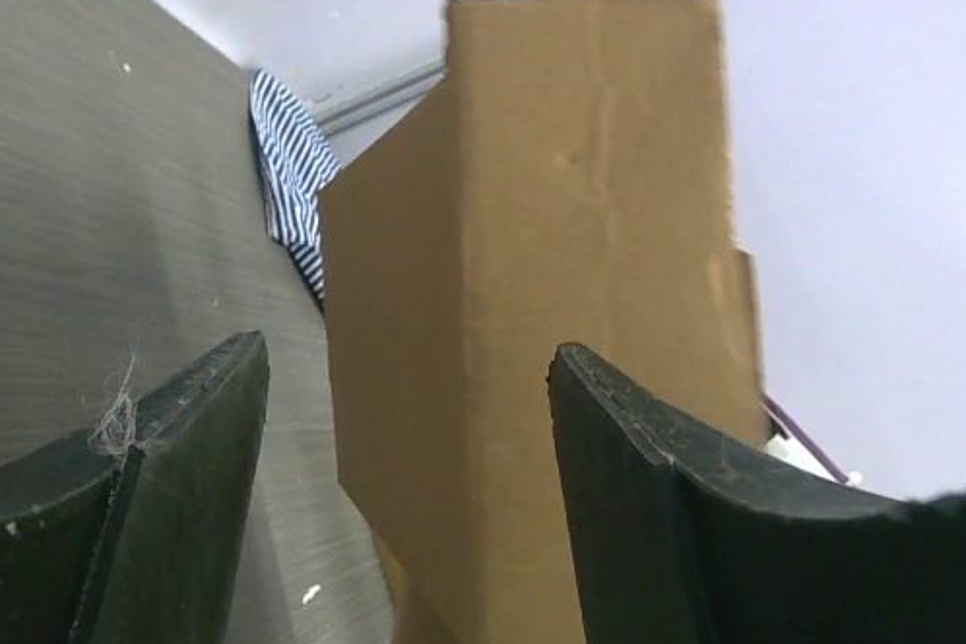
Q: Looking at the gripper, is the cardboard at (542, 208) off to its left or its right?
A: right
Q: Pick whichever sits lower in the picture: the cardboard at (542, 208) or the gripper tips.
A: the gripper tips
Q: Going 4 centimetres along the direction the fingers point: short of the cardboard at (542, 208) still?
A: no
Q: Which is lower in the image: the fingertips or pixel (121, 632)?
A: pixel (121, 632)
